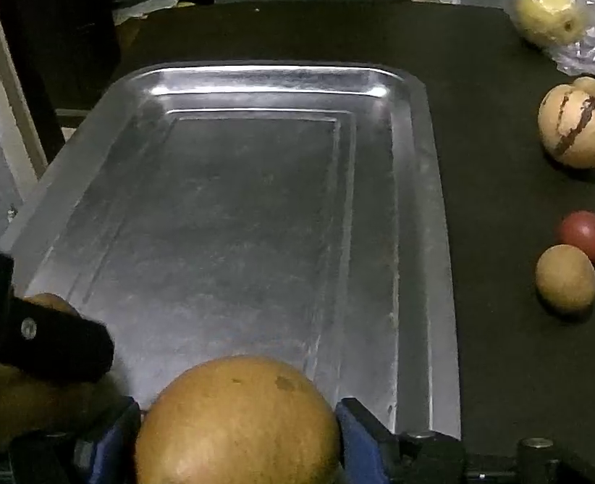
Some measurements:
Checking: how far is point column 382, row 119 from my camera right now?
About 0.324 meters
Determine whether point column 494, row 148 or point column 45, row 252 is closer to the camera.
Point column 45, row 252
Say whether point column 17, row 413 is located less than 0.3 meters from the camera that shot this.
Yes
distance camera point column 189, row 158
About 0.302 meters
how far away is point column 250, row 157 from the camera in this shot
About 0.301 meters
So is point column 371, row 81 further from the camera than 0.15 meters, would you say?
Yes
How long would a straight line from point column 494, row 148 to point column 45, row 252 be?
About 0.257 meters
